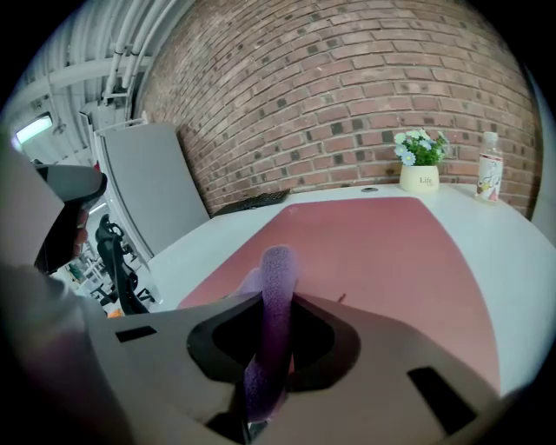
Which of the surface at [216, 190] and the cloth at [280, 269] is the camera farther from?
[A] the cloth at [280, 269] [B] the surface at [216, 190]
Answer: B
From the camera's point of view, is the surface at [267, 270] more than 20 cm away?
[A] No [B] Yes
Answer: A
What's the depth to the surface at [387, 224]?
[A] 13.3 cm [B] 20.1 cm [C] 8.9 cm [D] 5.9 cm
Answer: B
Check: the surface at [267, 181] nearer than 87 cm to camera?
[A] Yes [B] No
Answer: A
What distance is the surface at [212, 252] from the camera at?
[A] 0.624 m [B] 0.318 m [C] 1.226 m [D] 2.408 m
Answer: B
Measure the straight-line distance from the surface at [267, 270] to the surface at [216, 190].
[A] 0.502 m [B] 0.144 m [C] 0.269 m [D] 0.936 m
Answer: D
